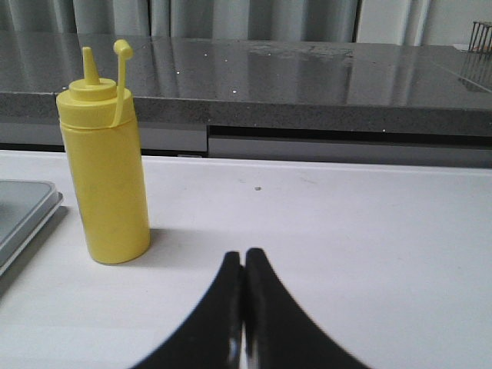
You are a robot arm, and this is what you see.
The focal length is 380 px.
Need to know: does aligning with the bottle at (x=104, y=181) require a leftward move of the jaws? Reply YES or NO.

YES.

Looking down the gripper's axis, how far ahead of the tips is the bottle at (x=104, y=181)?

8.1 inches in the pointing direction.

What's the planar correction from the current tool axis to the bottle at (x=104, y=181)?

Shift 4.9 inches to the left and 1.9 inches down.

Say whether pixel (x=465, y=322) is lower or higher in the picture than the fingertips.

Pixel (x=465, y=322) is lower in the picture.

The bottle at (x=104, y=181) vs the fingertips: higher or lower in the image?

In the image, the bottle at (x=104, y=181) appears higher than the fingertips.

